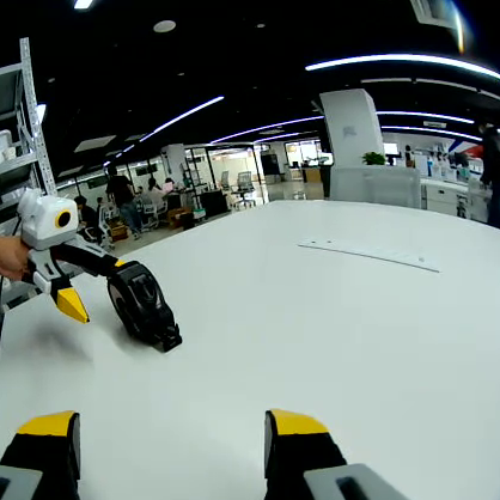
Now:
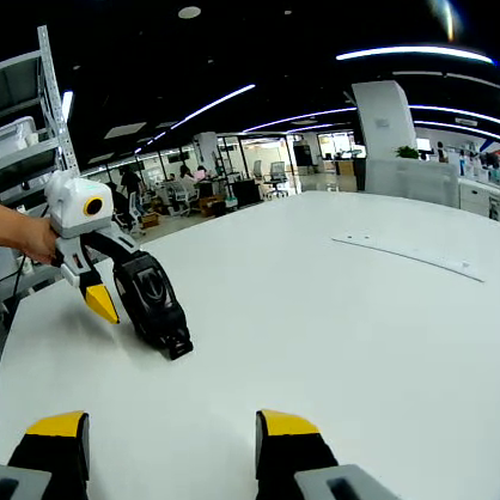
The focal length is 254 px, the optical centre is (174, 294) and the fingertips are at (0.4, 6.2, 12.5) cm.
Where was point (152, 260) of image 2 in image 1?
[143, 267]
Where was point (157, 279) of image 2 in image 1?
[149, 283]
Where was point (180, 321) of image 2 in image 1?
[169, 319]
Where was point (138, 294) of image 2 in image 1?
[133, 298]
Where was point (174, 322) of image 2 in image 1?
[164, 320]
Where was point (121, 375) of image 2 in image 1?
[115, 373]
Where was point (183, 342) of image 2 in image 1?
[174, 336]
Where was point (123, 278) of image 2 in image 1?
[118, 284]
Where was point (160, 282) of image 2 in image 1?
[152, 286]
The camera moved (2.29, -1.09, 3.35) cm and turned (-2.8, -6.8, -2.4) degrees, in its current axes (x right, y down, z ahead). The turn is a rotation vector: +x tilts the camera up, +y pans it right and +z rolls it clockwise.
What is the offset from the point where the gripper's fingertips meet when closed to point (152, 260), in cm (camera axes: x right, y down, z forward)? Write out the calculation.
Match in image 1: (143, 267)
Lens distortion: small
Corrected for the turn = (143, 267) rotated by (2.8, 6.8, 2.4) degrees = (175, 254)
Parallax in x = 175 - 152 = 23 px
Pixels from centre = 175 - 174 = 1 px
Depth = (focal length * move right - pixels from centre * move ahead) / parallax = (254 * 2.29 - 1 * 3.35) / 23 = (581.66 - 3.35) / 23 = 578.31 / 23 = 25.1 cm
Right of the camera = (x - centre x) * depth / focal length = (152 - 174) * 25.1 / 254 = -2.2 cm
Down from the camera = (y - centre y) * depth / focal length = (260 - 294) * 25.1 / 254 = -3.4 cm
From the fingertips = (right, down, depth) - fingertips = (-2.2, -3.4, 25.1) - (0.4, 6.2, 12.5) = (-2.6, -9.6, 12.6) cm
Between the fingers? no
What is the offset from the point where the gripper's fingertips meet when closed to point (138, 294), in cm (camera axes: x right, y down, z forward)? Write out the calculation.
Match in image 1: (133, 298)
Lens distortion: small
Corrected for the turn = (133, 298) rotated by (2.8, 6.8, 2.4) degrees = (164, 285)
Parallax in x = 164 - 138 = 26 px
Pixels from centre = 164 - 174 = -10 px
Depth = (focal length * move right - pixels from centre * move ahead) / parallax = (254 * 2.29 - (-10) * 3.35) / 26 = (581.66 - (-33.5)) / 26 = 615.16 / 26 = 23.7 cm
Right of the camera = (x - centre x) * depth / focal length = (138 - 174) * 23.7 / 254 = -3.4 cm
Down from the camera = (y - centre y) * depth / focal length = (294 - 294) * 23.7 / 254 = 0.0 cm
From the fingertips = (right, down, depth) - fingertips = (-3.4, 0.0, 23.7) - (0.4, 6.2, 12.5) = (-3.8, -6.2, 11.2) cm
Between the fingers? no
